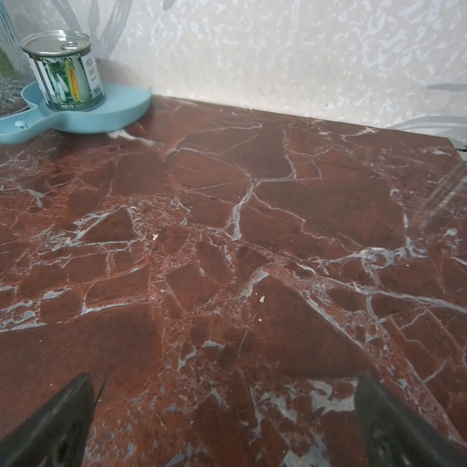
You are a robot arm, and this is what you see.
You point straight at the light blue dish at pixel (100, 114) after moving fourteen centimetres to the left and seven centimetres up.
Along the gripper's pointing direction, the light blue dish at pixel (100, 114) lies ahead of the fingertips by twenty-six centimetres.
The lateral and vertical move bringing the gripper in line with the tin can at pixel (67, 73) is eighteen centimetres to the left and eleven centimetres up.
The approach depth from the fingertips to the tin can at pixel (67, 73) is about twenty-nine centimetres.
